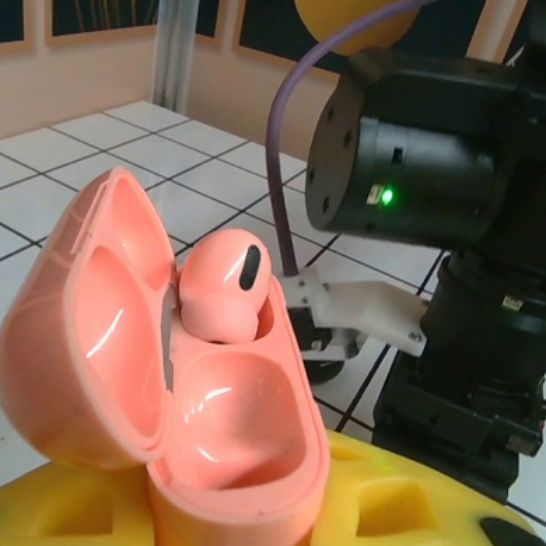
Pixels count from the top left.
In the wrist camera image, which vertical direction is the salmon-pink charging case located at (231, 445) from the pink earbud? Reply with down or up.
down

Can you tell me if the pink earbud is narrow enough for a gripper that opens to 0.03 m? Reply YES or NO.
YES

